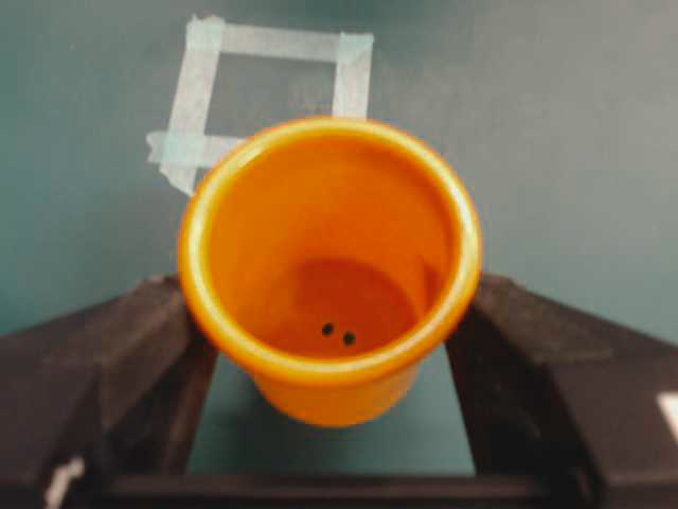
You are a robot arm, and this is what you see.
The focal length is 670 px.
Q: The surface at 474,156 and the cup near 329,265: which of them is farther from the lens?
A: The surface at 474,156, I'd say.
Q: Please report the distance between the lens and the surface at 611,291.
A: Approximately 20.3 cm.
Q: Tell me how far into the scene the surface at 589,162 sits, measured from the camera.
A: Roughly 22.1 cm.
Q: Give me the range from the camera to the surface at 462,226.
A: I'd say 12.4 cm.
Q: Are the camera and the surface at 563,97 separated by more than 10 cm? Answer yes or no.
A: yes
